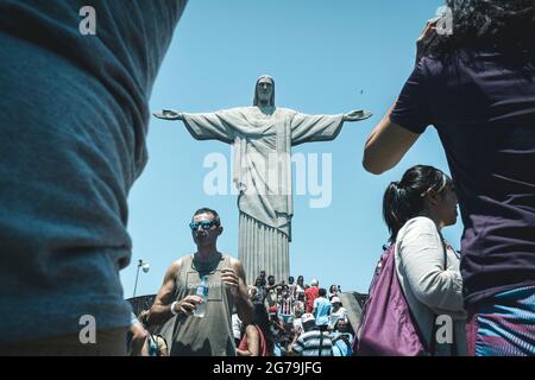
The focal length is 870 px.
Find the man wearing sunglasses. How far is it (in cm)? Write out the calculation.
Location: (202, 293)
Endpoints: (196, 355), (211, 209)
Apparent span = sqrt((211 - 196)**2 + (355 - 209)**2) = 147 px
Physical span ~ 83.4 cm
Distance from the camera = focal length * physical span / apparent span = 870 * 83.4 / 147 = 493.6 cm
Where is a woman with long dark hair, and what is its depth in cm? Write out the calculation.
Location: (426, 253)
Endpoints: (411, 168), (445, 353)
Apparent span = sqrt((445 - 411)**2 + (353 - 168)**2) = 188 px
Physical span ~ 73.4 cm
Distance from the camera = focal length * physical span / apparent span = 870 * 73.4 / 188 = 339.7 cm
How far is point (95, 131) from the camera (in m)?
2.430
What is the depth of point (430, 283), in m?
3.244
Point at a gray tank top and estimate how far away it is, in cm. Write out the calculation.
Location: (214, 316)
Endpoints: (203, 355), (205, 263)
Apparent span = sqrt((205 - 203)**2 + (355 - 263)**2) = 92 px
Physical span ~ 51.2 cm
Distance from the camera = focal length * physical span / apparent span = 870 * 51.2 / 92 = 484.2 cm
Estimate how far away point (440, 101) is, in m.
2.891
